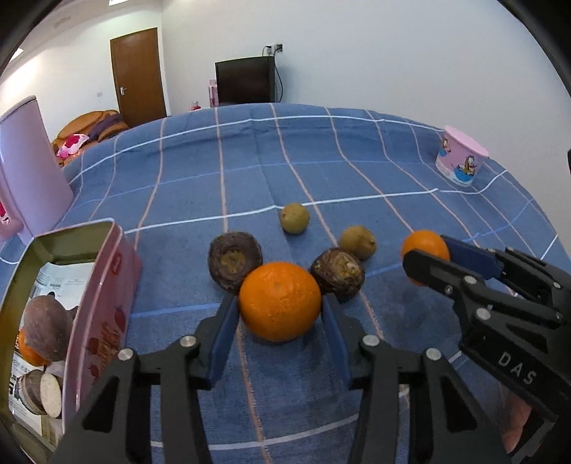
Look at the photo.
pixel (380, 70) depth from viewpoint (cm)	76.7
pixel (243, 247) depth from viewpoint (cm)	13.9
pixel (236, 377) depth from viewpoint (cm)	10.6
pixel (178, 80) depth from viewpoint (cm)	239.3
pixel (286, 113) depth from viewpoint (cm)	29.5
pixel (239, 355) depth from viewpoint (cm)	11.6
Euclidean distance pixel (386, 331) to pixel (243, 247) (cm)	11.2
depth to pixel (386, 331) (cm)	12.5
